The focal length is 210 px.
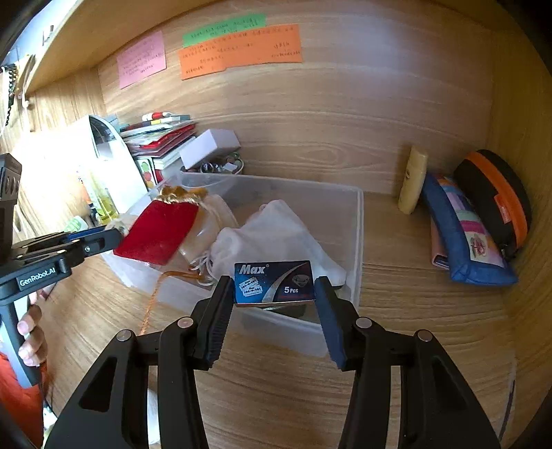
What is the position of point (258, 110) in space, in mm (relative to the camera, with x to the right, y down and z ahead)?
(-24, -187, 299)

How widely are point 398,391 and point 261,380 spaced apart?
12.1 cm

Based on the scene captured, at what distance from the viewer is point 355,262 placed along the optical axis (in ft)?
0.47

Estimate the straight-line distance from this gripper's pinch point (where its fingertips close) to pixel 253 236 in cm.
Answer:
4.9

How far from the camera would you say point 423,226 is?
0.26 metres

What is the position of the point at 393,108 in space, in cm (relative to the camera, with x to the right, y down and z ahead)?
(17.3, -17.4, 23.7)

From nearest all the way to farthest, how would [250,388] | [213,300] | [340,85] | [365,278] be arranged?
[213,300] → [250,388] → [365,278] → [340,85]

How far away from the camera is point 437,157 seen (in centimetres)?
25.4

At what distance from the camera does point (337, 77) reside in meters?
0.23

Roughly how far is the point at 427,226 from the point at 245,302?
0.29 m

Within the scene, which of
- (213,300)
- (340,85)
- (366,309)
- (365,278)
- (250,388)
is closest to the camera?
(213,300)

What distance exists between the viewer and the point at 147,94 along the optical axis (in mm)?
307

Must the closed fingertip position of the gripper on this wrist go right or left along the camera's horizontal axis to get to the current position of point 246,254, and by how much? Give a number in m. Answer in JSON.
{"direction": "left", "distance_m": 0.021}

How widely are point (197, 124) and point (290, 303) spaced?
1.156ft

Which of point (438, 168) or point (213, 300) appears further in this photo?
point (438, 168)

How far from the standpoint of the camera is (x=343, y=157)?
1.026 ft

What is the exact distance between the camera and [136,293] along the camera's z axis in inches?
8.54

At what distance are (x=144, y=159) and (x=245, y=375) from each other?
313 millimetres

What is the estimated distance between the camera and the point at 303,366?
0.500ft

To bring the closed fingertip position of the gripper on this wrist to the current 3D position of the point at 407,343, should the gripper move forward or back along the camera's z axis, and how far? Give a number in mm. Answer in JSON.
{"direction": "back", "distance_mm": 67}

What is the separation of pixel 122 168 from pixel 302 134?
0.30 m

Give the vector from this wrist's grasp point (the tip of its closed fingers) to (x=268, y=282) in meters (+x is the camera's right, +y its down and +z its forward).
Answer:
(-0.004, -0.006, -0.010)

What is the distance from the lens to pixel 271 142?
0.33 meters

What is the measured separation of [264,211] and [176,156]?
0.20 metres

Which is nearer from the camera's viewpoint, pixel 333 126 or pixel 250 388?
pixel 250 388

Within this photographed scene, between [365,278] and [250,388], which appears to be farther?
[365,278]

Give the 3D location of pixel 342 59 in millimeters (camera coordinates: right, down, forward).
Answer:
(95, -233, 214)
